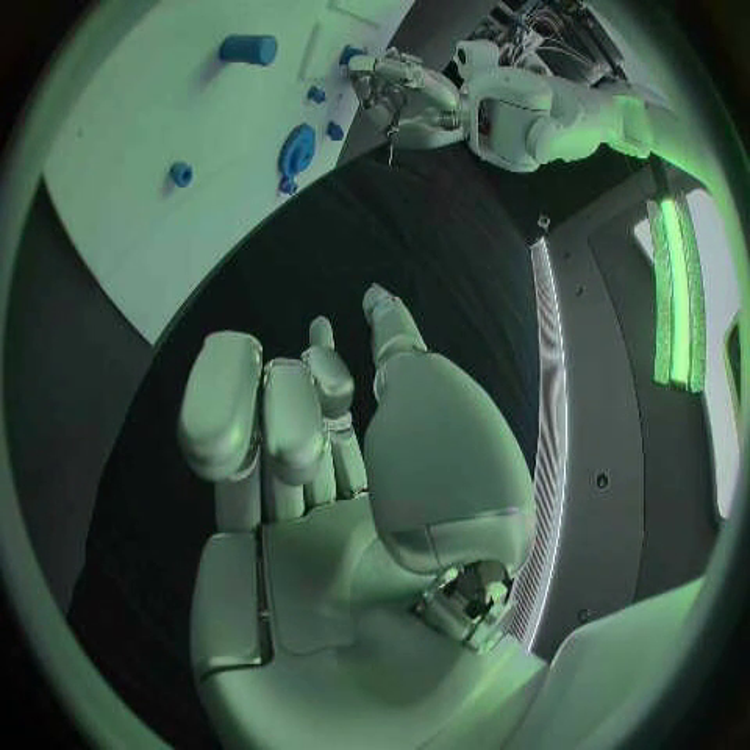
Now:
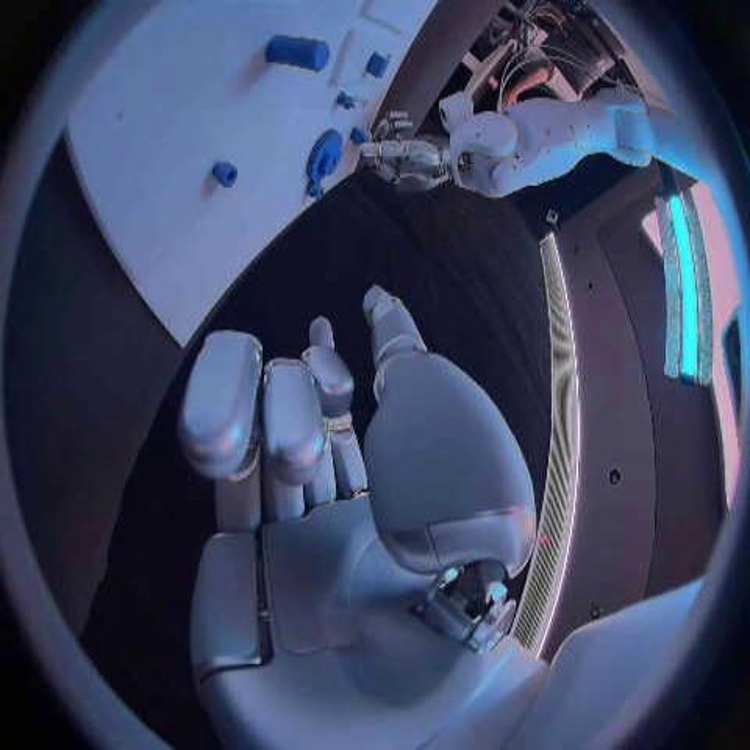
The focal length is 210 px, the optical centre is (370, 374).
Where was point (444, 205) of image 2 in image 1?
[432, 206]
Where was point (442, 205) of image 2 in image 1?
[432, 207]
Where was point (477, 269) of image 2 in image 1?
[465, 271]
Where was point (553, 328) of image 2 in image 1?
[542, 332]
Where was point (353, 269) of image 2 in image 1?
[337, 269]
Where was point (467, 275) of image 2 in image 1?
[455, 278]
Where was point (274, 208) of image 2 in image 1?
[243, 206]
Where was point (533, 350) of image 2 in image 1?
[521, 354]
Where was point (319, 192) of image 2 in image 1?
[293, 189]
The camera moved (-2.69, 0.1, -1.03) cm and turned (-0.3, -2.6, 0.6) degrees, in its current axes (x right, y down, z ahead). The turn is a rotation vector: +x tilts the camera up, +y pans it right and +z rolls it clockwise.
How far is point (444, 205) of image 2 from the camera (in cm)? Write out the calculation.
Same point in image 1: (432, 206)
Lens distortion: too large to triangulate
Depth by eye ≈ 108.5 cm
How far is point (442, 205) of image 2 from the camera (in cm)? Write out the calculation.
Same point in image 1: (432, 207)
Lens distortion: too large to triangulate
Depth by eye ≈ 107.2 cm
